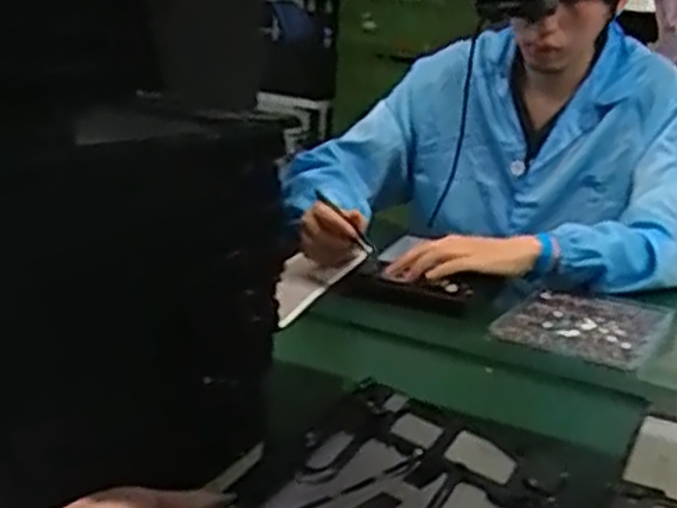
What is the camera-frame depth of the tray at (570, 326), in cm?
105.5
